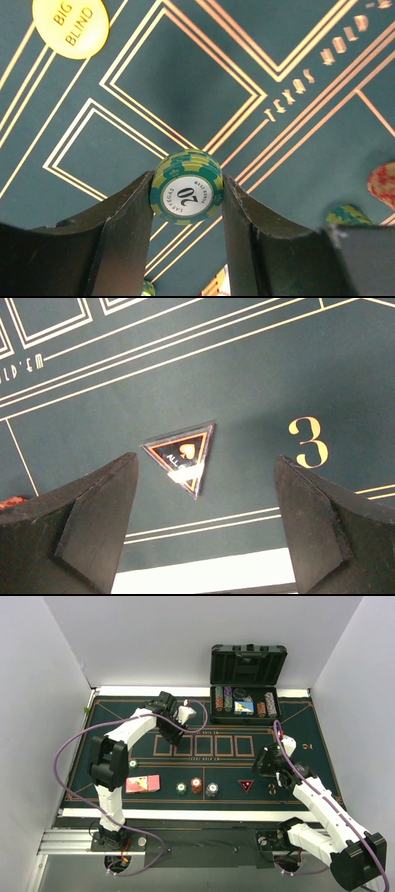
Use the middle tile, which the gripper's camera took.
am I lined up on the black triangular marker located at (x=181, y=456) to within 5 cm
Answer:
no
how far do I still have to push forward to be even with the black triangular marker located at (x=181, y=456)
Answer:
6.0 cm
